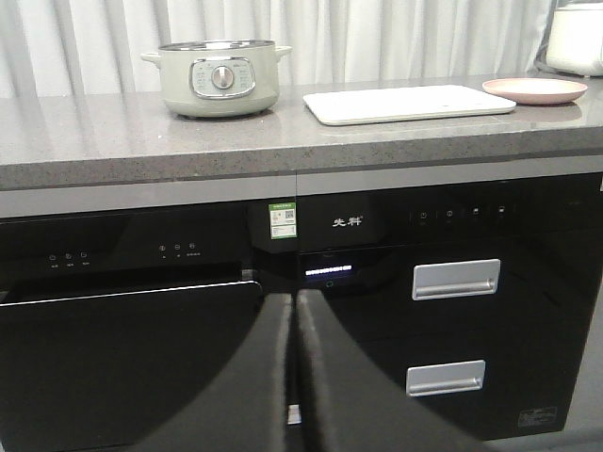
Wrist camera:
Question: what depth is the spot at (75, 49) at
Report lengths in millimeters. Return JSON.
Answer: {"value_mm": 1233}

Question: The spot at (191, 338) is less than 2000 millimetres from camera, true? Return JSON.
Answer: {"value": true}

Question: What distance is the spot at (23, 290) from the camera at (millimeters)? Return JSON.
Answer: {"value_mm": 777}

Question: The spot at (50, 379) vs the spot at (181, 41): is the first one farther from the camera? Return JSON.
Answer: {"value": false}

Question: The spot at (340, 376) is how far from the camera (millimeters)? Return JSON.
Answer: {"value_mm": 79}

Question: Next, the distance between the spot at (191, 338) and the spot at (75, 49). Report lengths in millimeters. Return JSON.
Answer: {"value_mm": 852}

Question: Find the depth of the spot at (228, 254). Report lengths in millimeters. Return JSON.
Answer: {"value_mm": 800}

